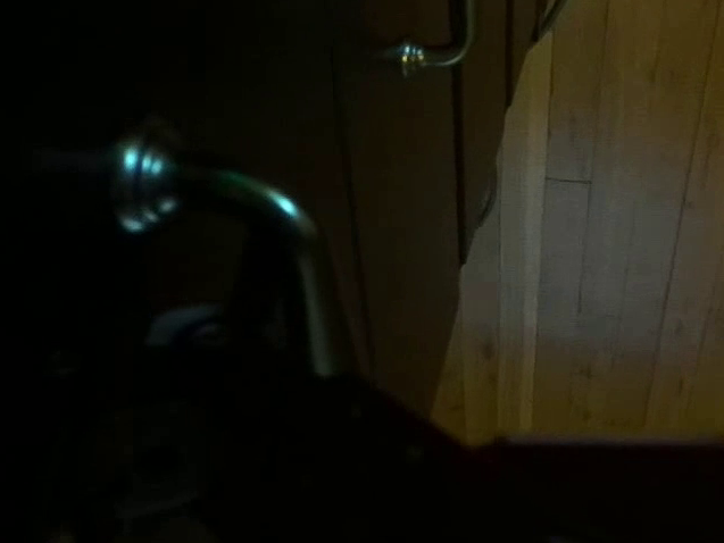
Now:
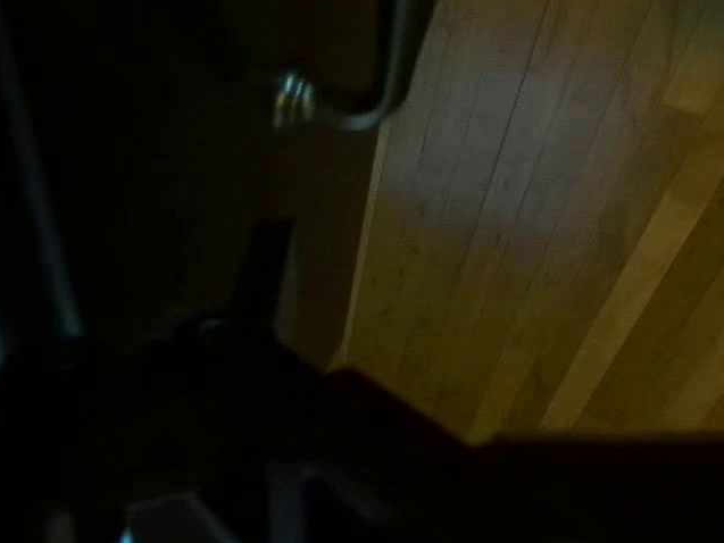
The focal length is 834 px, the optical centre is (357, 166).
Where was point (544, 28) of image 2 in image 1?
[695, 163]
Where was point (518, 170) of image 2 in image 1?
[691, 309]
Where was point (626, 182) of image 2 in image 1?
out of view
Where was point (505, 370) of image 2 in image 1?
hidden
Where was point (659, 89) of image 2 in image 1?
out of view
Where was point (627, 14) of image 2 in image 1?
out of view
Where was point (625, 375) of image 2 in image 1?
out of view
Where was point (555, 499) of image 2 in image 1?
on the gripper
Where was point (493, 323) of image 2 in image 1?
hidden
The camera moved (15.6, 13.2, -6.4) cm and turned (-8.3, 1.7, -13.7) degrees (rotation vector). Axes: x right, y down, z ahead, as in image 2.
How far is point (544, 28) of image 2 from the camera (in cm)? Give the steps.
Match in image 1: (695, 163)
Lens distortion: small
With the camera's turn undone = (695, 163) rotated by (8.3, -1.7, 13.7) degrees = (674, 120)
Parallax in x = 674 − 544 = 130 px
Pixels from centre = 674 − 357 = 317 px
Depth = (focal length × move right − pixels from centre × move ahead) / parallax = (834 × 15.6 − 317 × (-6.4)) / 130 = (13010.4 − (-2028.8)) / 130 = 15039.2 / 130 = 115.7 cm
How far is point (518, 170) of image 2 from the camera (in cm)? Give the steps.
Match in image 1: (691, 309)
Lens distortion: small
With the camera's turn undone = (691, 309) rotated by (8.3, -1.7, 13.7) degrees = (629, 257)
Parallax in x = 629 − 518 = 111 px
Pixels from centre = 629 − 357 = 272 px
Depth = (focal length × move right − pixels from centre × move ahead) / parallax = (834 × 15.6 − 272 × (-6.4)) / 111 = (13010.4 − (-1740.8)) / 111 = 14751.2 / 111 = 132.9 cm
